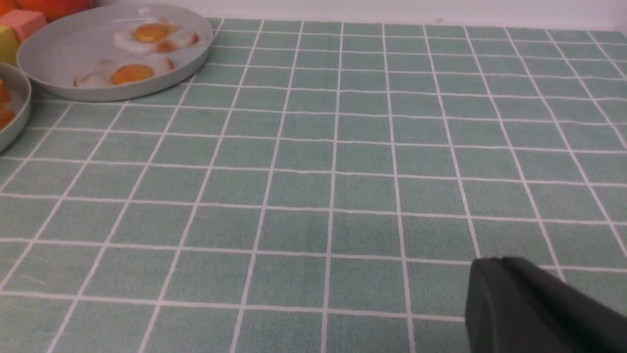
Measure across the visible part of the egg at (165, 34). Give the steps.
Physical span ≈ 8.7 cm
Edges: (113, 40), (195, 32)
Apparent span = √((195 − 113)² + (40 − 32)²) = 82 px
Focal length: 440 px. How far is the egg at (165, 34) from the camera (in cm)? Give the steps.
Distance = focal length × physical span / apparent span = 440 × 8.7 / 82 = 46.7 cm
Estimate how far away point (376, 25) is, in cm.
55.1
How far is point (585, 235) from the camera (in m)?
0.30
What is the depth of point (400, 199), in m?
0.33
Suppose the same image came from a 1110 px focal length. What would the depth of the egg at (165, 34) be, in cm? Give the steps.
Distance = focal length × physical span / apparent span = 1110 × 8.7 / 82 = 117.8 cm
